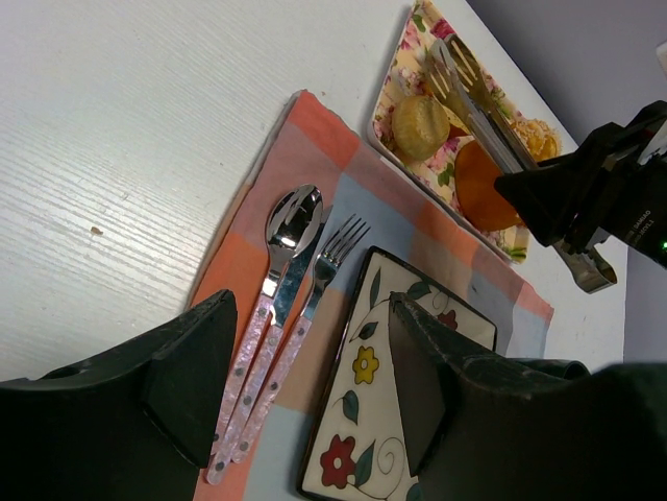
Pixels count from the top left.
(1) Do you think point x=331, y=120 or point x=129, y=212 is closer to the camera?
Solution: Point x=129, y=212.
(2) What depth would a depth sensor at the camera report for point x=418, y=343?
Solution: Around 3.8 in.
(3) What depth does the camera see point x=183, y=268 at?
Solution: Around 11.3 in.
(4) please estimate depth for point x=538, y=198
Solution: Around 12.9 in.
